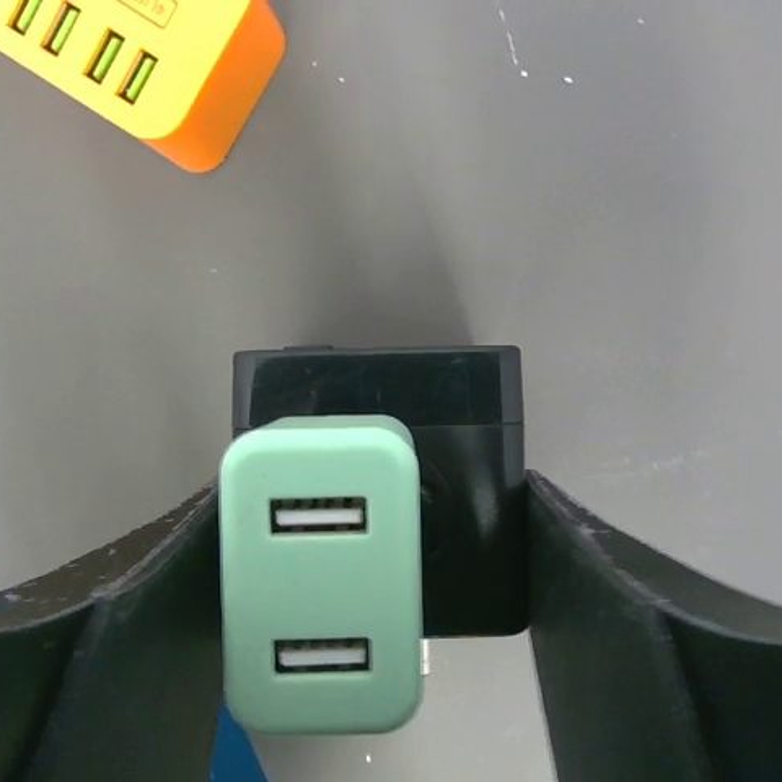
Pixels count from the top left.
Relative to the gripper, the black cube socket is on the right.
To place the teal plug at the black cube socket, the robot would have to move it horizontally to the right in the image.
